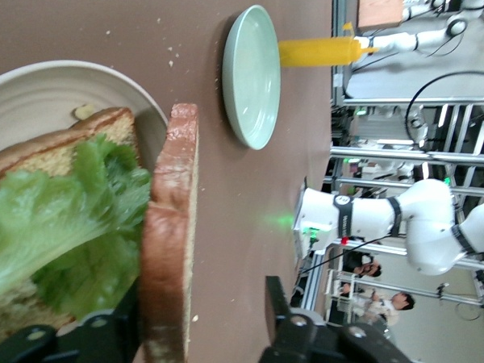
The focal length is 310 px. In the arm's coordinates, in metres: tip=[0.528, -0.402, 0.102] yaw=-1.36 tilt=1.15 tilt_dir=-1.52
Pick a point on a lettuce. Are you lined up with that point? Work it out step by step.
Lettuce: pixel (64, 234)
Going straight down, the gripper lands at: (128, 269)
Error right in the picture ≈ -0.031 m
Error up in the picture ≈ 0.033 m
Picture right, in the arm's axes = (cos(yaw), sin(yaw)) = (cos(-1.36), sin(-1.36)) = (0.209, -0.978)
Picture up, in the arm's axes = (-sin(yaw), cos(yaw)) = (0.978, 0.209)
Move = error right × picture right + error up × picture up = -0.031 × (0.209, -0.978) + 0.033 × (0.978, 0.209) = (0.026, 0.037) m
New position = tip + move = (0.528, -0.402) + (0.026, 0.037) = (0.554, -0.365) m
Distance to move = √(0.026² + 0.037²) = 0.045 m
Lined up (within 0.02 m)? 0.045 ≥ 0.02, so no
